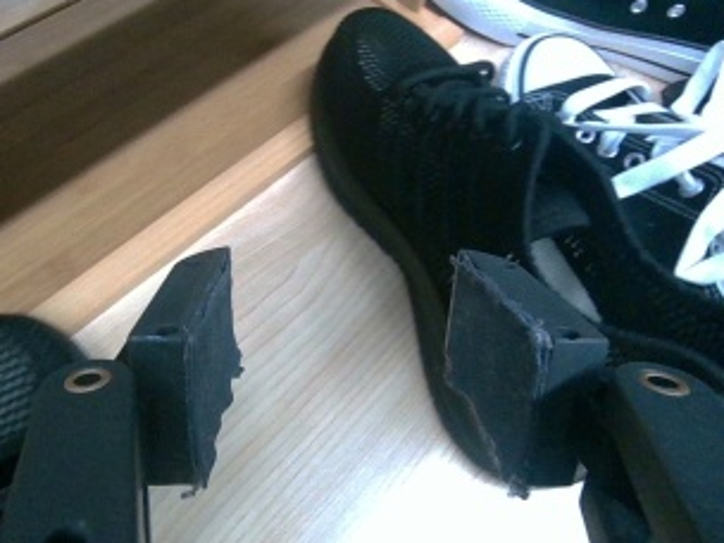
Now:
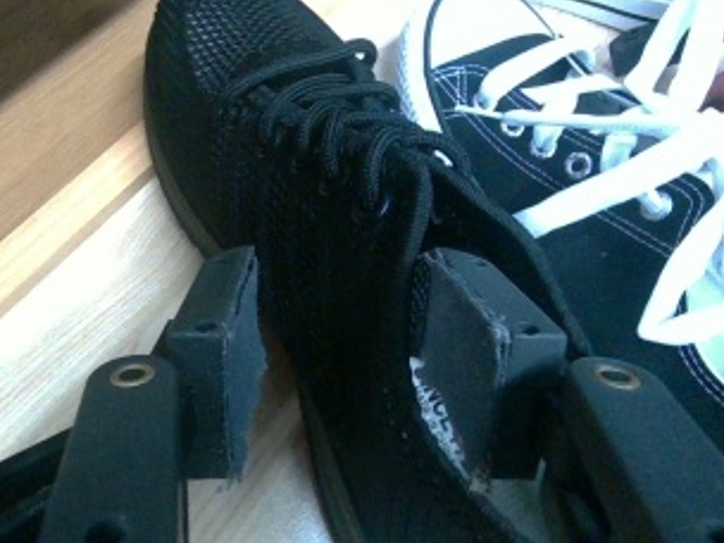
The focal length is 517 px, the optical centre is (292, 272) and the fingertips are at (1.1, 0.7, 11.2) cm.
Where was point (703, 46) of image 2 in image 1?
out of view
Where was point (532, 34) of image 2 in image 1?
[600, 74]
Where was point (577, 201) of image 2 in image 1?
[632, 179]
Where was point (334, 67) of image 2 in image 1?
[468, 77]
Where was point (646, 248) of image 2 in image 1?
[682, 217]
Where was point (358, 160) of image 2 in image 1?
[499, 121]
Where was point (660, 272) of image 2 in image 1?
[692, 233]
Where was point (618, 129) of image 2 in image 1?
[664, 135]
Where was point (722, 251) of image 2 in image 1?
out of view
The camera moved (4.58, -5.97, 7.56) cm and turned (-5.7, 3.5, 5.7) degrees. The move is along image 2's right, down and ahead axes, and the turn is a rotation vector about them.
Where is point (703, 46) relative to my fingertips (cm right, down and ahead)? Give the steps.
Same point in image 1: out of view, so can't triangulate
Depth ≈ 17.4 cm
Right of the camera ≈ 14.0 cm
Down from the camera ≈ -7.7 cm
From the fingertips = (right, down, depth) - fingertips = (14.0, -7.7, 17.4) - (1.1, 0.7, 11.2) = (12.9, -8.4, 6.2) cm
Would the fingertips close on that exact spot? no
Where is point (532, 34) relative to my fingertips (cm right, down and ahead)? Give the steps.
Same point in image 1: (600, 74)
Lens distortion: small
With the camera's turn undone = (600, 74) rotated by (5.7, -3.5, -5.7) degrees = (548, -9)
Shift in y = -9 - 34 = -43 px
Pixels from centre = -9 - 272 = -281 px
Depth = (focal length * move down - pixels from centre * move ahead) / shift = (517 * (-5.97) - (-281) * 7.56) / (-43) = (-3086.49 - (-2124.36)) / (-43) = -962.13 / (-43) = 22.4 cm
Right of the camera = (x - centre x) * depth / focal length = (532 - 292) * 22.4 / 517 = 10.4 cm
Down from the camera = (y - centre y) * depth / focal length = (34 - 272) * 22.4 / 517 = -10.3 cm
From the fingertips = (right, down, depth) - fingertips = (10.4, -10.3, 22.4) - (1.1, 0.7, 11.2) = (9.3, -11.0, 11.2) cm
Would the fingertips close on that exact spot? no
